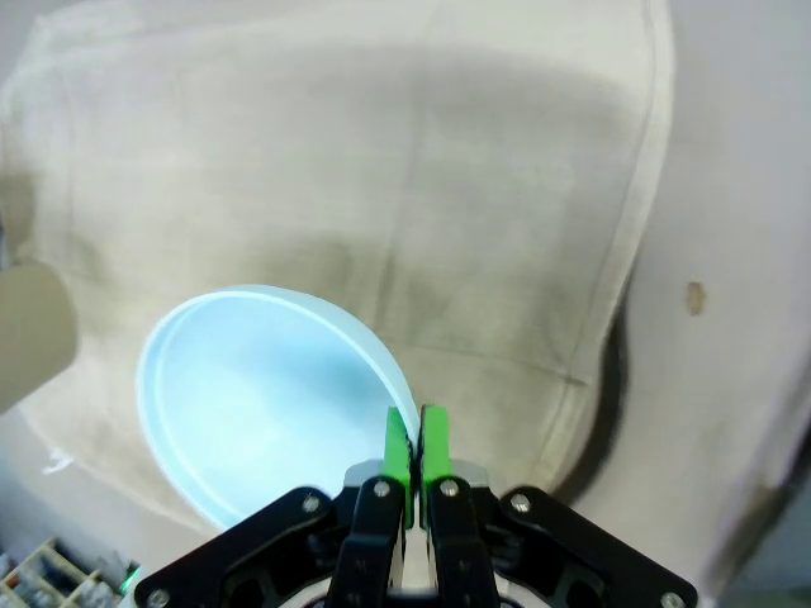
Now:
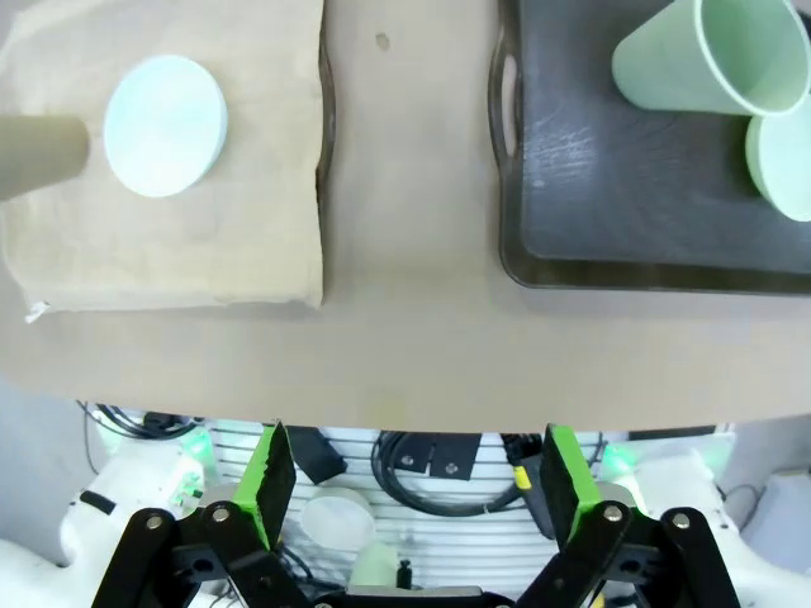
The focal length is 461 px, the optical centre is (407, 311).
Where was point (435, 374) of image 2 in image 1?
out of view
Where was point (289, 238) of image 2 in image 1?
hidden
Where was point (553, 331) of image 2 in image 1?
out of view
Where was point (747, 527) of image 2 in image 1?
out of view
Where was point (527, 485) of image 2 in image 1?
out of view
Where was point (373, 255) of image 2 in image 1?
hidden
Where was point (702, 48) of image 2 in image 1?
out of view
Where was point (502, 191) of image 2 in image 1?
[747, 525]
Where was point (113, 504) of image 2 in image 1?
out of view
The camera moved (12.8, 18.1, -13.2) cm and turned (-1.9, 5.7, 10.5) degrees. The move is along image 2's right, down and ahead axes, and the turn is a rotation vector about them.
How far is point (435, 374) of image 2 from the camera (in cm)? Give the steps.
Same point in image 1: out of view, so can't triangulate
Estimated depth: about 42.5 cm
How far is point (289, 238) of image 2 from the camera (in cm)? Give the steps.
Same point in image 1: hidden, so can't triangulate
Estimated depth: about 36.9 cm
